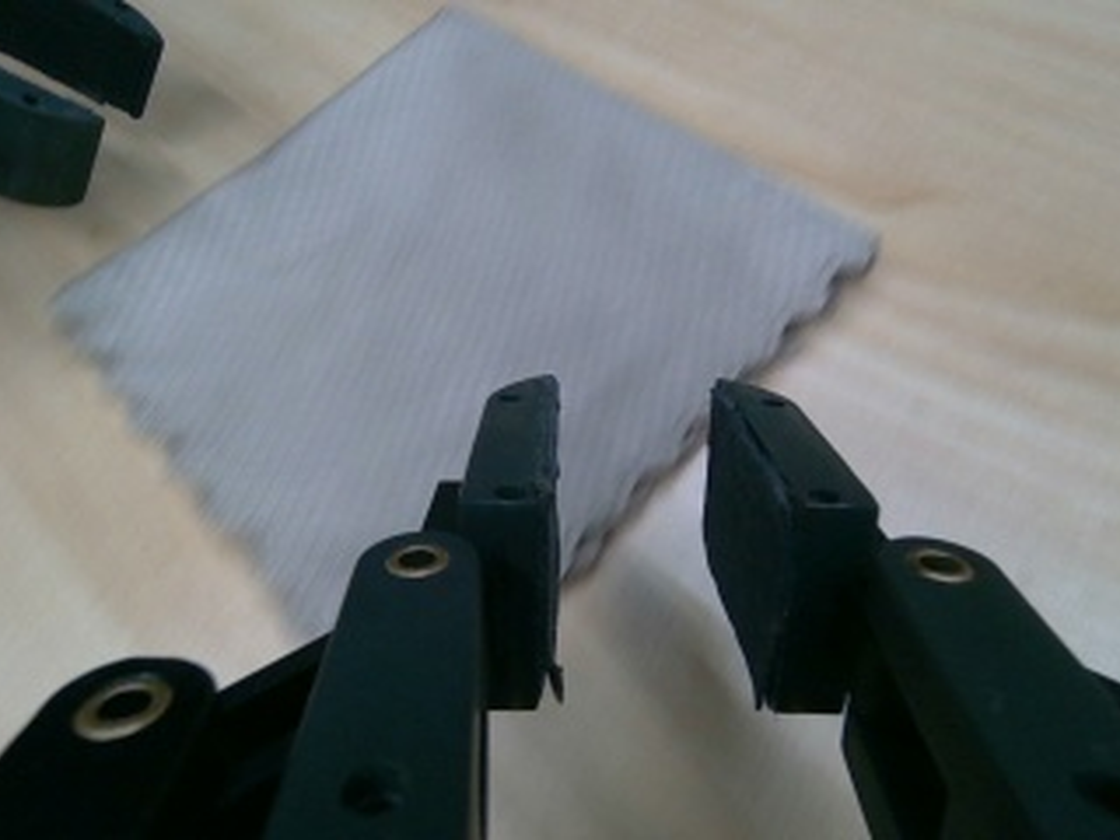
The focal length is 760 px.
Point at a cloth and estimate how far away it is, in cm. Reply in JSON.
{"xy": [484, 232], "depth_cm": 17.0}
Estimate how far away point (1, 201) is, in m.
0.195
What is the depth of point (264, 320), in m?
0.164
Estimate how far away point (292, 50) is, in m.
0.218
